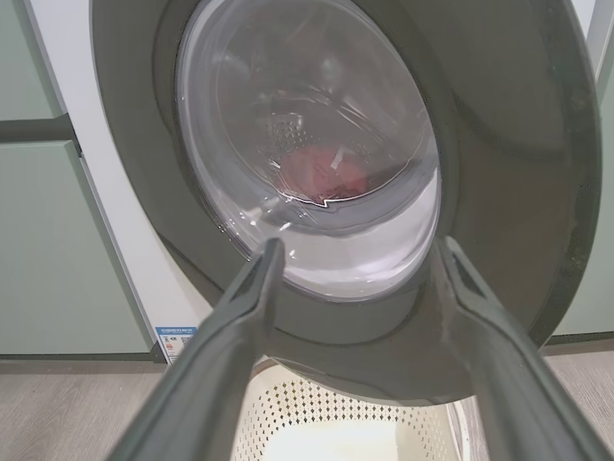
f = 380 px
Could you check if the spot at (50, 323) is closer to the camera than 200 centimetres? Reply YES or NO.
YES
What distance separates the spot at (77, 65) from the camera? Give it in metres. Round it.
0.43
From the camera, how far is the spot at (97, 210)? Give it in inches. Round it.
22
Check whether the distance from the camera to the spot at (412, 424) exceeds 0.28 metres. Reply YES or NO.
YES
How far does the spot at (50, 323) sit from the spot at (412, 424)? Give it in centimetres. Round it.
62
